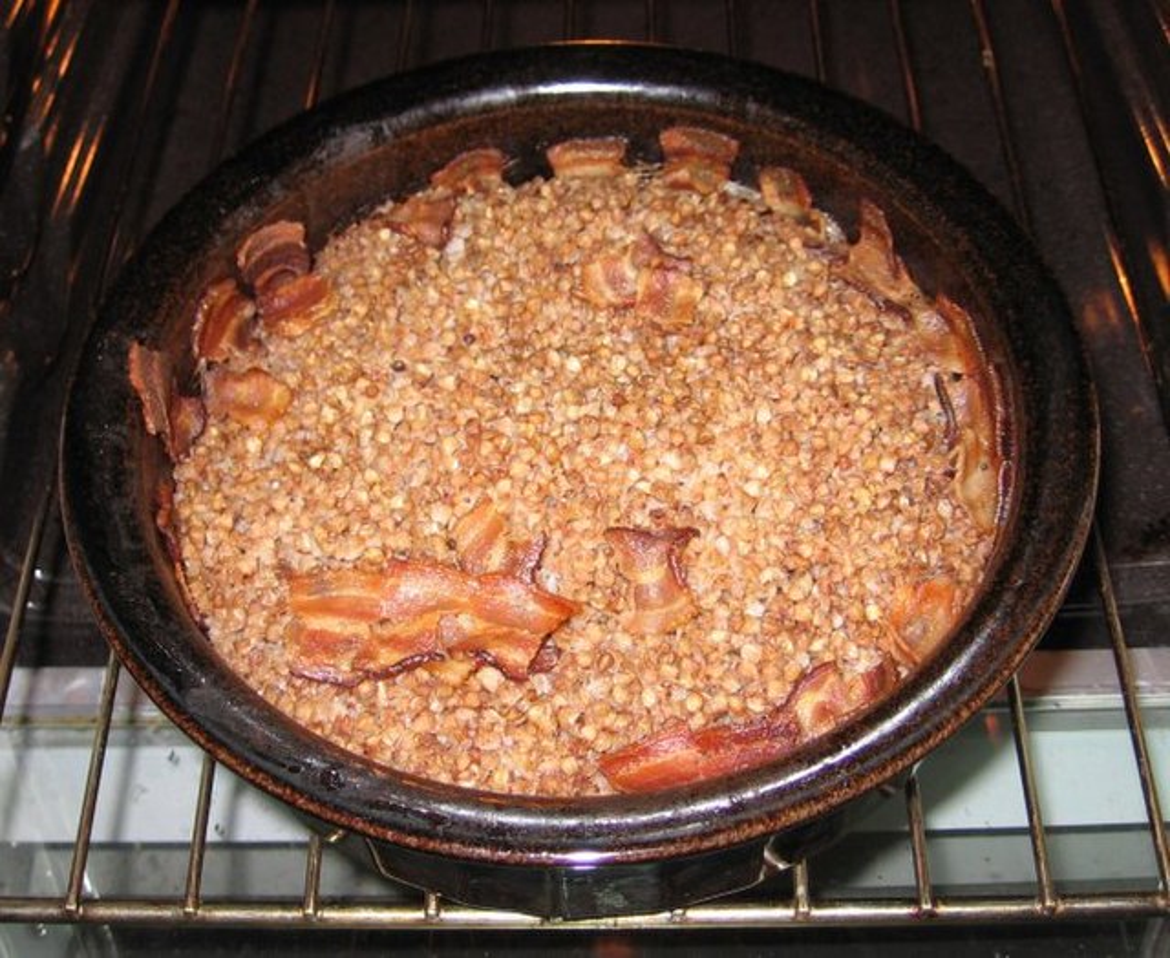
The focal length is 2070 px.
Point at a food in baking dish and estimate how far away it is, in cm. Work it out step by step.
Location: (576, 470)
Endpoints: (167, 485), (1000, 456)
Size in the image = sqrt((1000 - 167)^2 + (485 - 456)^2) = 834 px
Actual size: about 24.9 cm
Depth = focal length * actual size / size in the image = 2070 * 24.9 / 834 = 61.8 cm
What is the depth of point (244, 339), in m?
0.66
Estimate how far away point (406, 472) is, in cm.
62.2
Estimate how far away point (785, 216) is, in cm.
68.0
